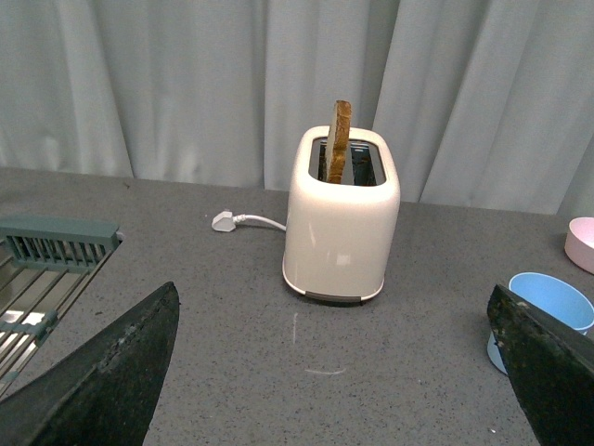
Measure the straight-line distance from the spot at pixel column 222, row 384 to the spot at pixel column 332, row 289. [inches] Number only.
6.6

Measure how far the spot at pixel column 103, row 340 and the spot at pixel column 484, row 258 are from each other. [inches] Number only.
24.2

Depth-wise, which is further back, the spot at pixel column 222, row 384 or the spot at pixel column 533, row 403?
spot at pixel column 222, row 384

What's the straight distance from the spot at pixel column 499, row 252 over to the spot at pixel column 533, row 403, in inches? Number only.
23.3

